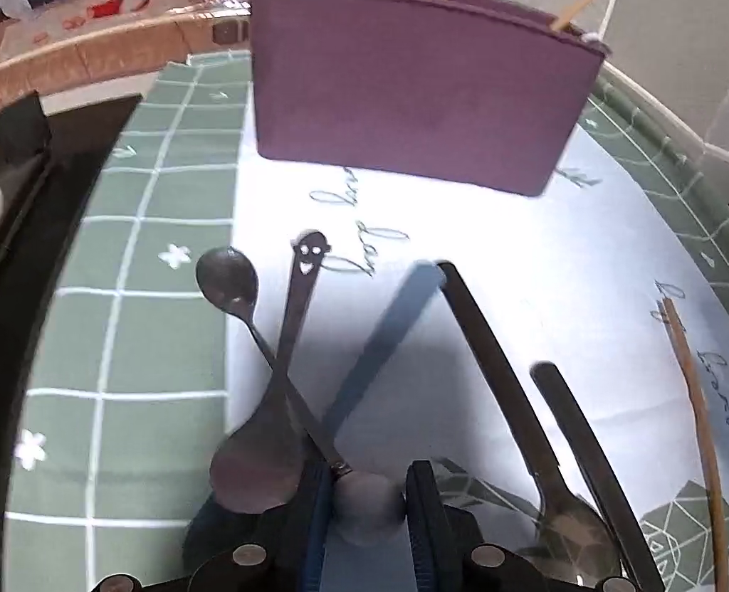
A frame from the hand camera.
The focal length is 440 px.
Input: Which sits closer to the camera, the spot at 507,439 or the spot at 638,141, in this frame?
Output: Between the spot at 507,439 and the spot at 638,141, the one that comes first in depth is the spot at 507,439.
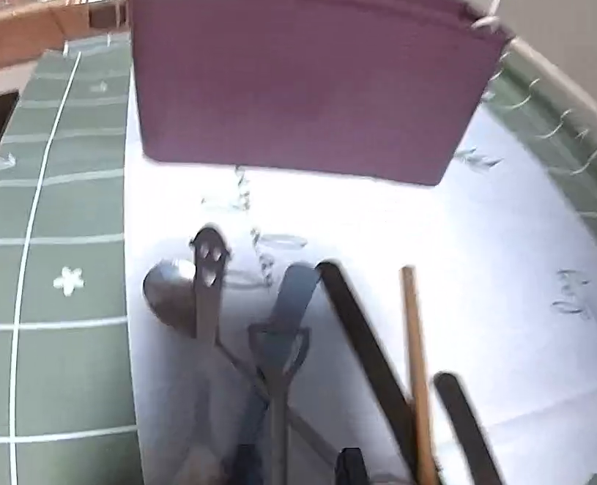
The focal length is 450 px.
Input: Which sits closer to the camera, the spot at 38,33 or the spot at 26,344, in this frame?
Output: Between the spot at 38,33 and the spot at 26,344, the one that comes first in depth is the spot at 26,344.
